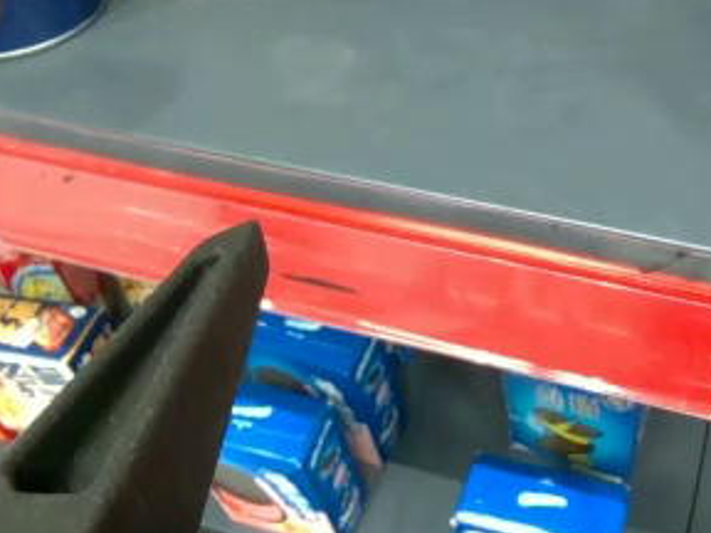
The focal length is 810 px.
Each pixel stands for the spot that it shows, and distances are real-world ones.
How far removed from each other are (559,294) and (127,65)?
0.19 metres

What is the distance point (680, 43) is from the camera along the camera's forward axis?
0.27 metres

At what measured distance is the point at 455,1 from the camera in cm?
31.1

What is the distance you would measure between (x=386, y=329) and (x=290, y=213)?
0.155 ft

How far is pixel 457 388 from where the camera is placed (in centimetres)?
67.2

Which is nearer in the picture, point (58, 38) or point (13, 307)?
point (58, 38)

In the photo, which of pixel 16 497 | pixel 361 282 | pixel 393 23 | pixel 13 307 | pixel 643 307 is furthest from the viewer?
pixel 13 307

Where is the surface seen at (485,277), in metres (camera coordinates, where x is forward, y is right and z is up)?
(0.235, 0.039, -0.003)

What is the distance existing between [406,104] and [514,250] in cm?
7.4

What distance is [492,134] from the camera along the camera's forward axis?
10.09 inches

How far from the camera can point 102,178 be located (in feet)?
0.95

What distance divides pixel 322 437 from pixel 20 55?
0.32 m

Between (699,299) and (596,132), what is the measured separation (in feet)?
0.23

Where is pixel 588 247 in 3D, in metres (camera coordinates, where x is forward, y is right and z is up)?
(0.221, 0.066, 0.005)

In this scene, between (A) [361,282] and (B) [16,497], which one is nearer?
(B) [16,497]

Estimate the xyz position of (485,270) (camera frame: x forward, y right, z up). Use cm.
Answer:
(23.4, 3.8, -0.1)

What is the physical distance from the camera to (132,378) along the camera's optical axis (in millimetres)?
96

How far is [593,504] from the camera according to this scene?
0.45m

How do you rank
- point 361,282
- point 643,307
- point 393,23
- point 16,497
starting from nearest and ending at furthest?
point 16,497 < point 643,307 < point 361,282 < point 393,23

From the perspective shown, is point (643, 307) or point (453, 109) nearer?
point (643, 307)

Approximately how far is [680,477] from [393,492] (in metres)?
0.22

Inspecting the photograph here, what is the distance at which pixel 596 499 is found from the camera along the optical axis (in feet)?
1.49

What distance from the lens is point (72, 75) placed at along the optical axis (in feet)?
1.06
